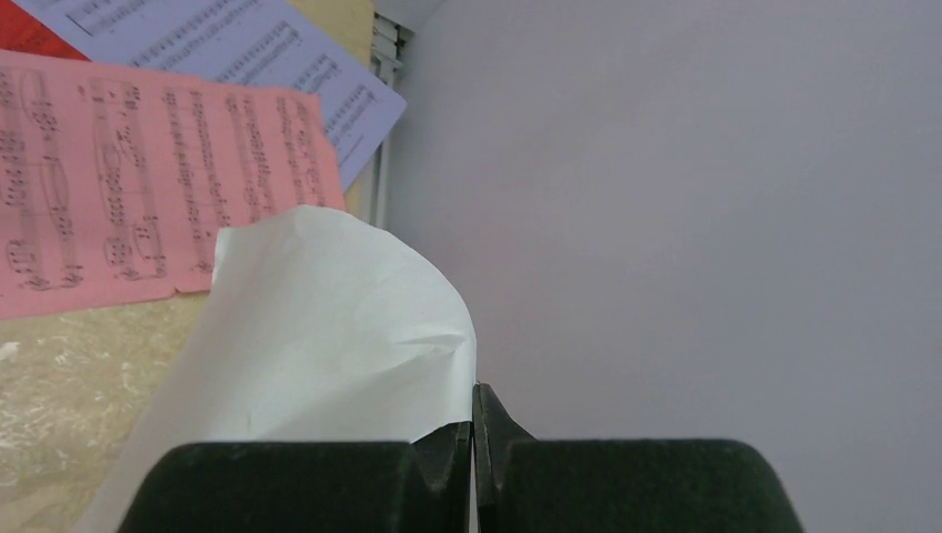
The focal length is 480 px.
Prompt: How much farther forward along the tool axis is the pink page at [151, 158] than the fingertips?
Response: ~11.5 inches

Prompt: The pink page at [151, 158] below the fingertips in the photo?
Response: no

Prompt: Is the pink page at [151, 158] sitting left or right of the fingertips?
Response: left

